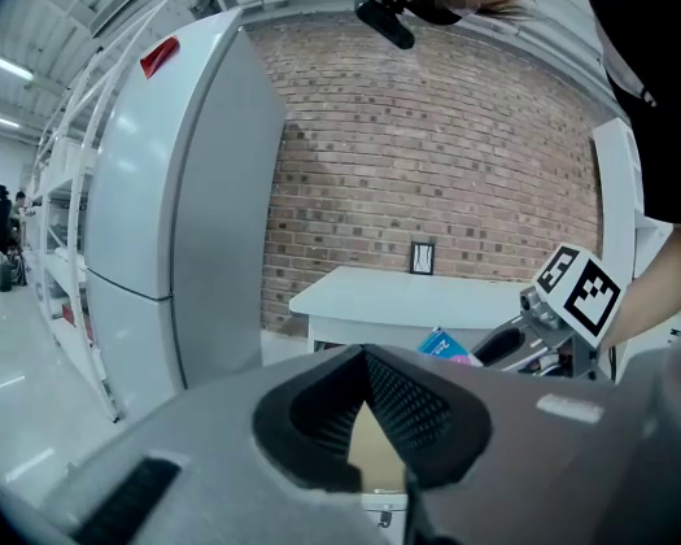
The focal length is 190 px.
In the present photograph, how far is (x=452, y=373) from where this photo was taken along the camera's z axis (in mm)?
69

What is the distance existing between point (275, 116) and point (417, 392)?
1.008 m

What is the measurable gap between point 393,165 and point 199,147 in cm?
77.6

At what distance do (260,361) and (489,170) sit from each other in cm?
154.3

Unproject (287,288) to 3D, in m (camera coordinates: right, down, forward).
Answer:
(-0.263, 0.082, 0.960)

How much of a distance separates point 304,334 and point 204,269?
1.977ft

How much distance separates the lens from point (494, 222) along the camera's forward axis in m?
0.786

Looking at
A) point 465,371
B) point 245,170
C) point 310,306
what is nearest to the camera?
point 465,371

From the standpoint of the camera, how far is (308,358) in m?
0.092

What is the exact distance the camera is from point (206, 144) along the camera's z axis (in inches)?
16.22

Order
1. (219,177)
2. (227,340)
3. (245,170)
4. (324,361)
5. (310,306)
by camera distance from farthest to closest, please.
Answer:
(227,340) → (245,170) → (219,177) → (310,306) → (324,361)

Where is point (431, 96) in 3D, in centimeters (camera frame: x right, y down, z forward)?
(46.7, -92.6, 72.2)

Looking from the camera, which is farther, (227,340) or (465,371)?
(227,340)

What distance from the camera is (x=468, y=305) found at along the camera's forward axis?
1.338ft

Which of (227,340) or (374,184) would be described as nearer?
(227,340)

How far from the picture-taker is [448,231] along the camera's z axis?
826 millimetres

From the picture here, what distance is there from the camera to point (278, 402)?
0.059 m

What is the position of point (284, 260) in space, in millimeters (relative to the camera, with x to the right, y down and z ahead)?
(-273, -58, 942)

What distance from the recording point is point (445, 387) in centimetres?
6.0

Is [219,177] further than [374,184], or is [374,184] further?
[374,184]

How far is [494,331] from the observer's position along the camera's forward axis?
0.209m

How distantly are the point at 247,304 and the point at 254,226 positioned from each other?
32.5 cm

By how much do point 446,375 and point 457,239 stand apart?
937 mm
